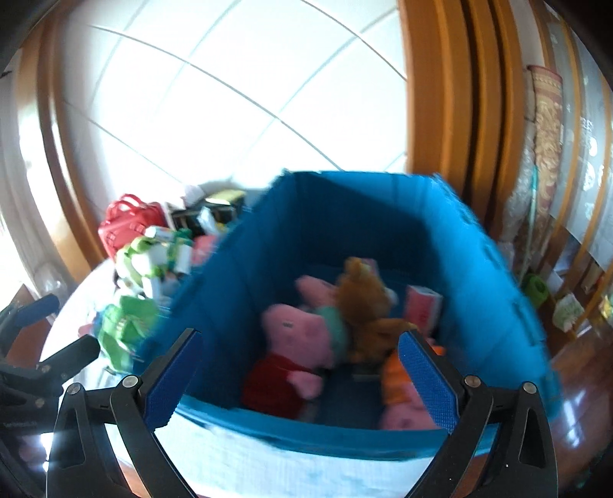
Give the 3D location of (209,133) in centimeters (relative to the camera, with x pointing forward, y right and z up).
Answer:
(70.8, -32.8, 45.3)

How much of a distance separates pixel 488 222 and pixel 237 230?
0.942m

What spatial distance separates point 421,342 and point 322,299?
0.369 metres

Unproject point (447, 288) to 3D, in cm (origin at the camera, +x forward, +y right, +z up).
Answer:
(37.3, 26.6, -4.9)

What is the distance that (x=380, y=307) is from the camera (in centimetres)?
37.7

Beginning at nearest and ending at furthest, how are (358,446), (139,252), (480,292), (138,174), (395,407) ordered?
(358,446), (480,292), (395,407), (139,252), (138,174)

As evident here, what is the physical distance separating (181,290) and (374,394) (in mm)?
378

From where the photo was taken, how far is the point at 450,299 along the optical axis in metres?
0.355

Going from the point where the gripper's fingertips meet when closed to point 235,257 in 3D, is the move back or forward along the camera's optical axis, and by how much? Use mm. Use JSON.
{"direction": "forward", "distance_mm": 204}

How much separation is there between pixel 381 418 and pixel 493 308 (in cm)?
27.1

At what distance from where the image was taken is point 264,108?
661mm

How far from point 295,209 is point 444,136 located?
542mm

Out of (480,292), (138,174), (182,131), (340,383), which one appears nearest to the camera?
(480,292)

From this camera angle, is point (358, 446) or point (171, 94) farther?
point (171, 94)

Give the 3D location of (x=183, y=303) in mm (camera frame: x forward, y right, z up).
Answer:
(232, -129, -45)

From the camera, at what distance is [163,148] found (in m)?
0.726

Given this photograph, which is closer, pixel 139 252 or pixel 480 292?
pixel 480 292

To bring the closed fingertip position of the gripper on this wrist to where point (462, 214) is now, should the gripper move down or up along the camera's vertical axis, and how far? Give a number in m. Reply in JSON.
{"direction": "up", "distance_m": 0.118}

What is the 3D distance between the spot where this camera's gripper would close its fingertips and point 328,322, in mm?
297

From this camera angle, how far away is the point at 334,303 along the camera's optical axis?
452 mm

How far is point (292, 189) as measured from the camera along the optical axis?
0.569m

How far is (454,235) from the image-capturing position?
36.4cm

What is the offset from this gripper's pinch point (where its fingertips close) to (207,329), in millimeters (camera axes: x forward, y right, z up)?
(138, -117, -47)

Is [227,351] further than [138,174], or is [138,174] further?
[138,174]

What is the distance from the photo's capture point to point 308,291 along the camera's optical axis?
18.61 inches

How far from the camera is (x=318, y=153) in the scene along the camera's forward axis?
2.486 ft

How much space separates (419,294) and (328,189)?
340mm
